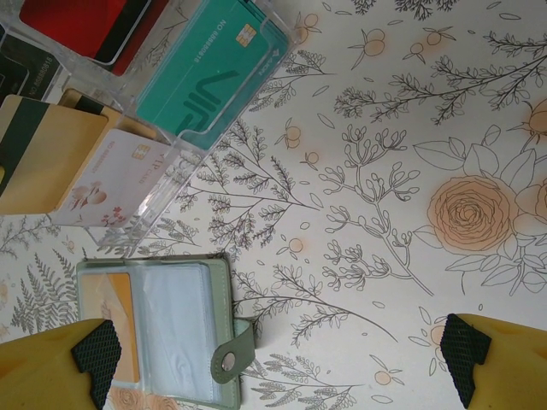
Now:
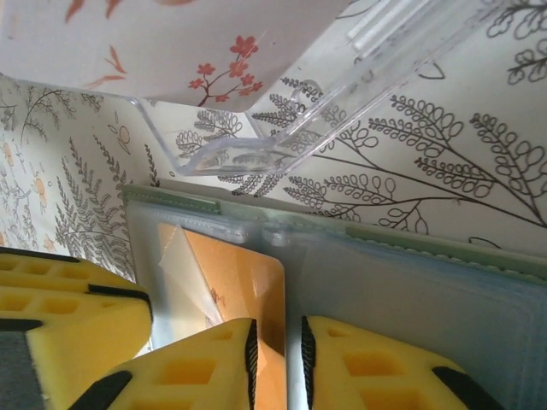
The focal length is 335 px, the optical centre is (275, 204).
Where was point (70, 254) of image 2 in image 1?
[22, 329]
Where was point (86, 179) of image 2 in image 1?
[44, 273]
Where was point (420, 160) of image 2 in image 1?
[169, 233]
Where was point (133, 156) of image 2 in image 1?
[75, 254]
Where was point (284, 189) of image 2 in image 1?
[137, 251]
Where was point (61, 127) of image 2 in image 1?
[29, 248]
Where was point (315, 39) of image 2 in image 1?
[141, 204]
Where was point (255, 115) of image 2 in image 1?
[126, 228]
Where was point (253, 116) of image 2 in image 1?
[125, 228]
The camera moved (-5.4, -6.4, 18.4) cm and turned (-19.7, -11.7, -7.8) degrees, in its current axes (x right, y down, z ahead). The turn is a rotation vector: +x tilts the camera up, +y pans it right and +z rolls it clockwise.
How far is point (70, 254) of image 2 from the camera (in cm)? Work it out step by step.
Match in image 1: (22, 329)
Lens distortion: small
Corrected for the turn = (22, 329) rotated by (19.7, 11.7, 7.8) degrees = (120, 176)
Shift in y = 176 - 254 = -78 px
Pixels from centre = 176 - 204 = -28 px
Depth = (focal length × move down - pixels from centre × move ahead) / shift = (335 × (-6.4) - (-28) × 18.4) / (-78) = (-2144 - (-515.2)) / (-78) = -1628.8 / (-78) = 20.9 cm
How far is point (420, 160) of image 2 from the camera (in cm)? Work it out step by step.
Match in image 1: (169, 233)
Lens distortion: small
Corrected for the turn = (169, 233) rotated by (19.7, 11.7, 7.8) degrees = (244, 107)
Shift in x = 244 - 420 = -176 px
Pixels from centre = 244 - 275 = -31 px
Depth = (focal length × move right - pixels from centre × move ahead) / shift = (335 × (-5.4) - (-31) × 18.4) / (-176) = (-1809 - (-570.4)) / (-176) = -1238.6 / (-176) = 7.0 cm
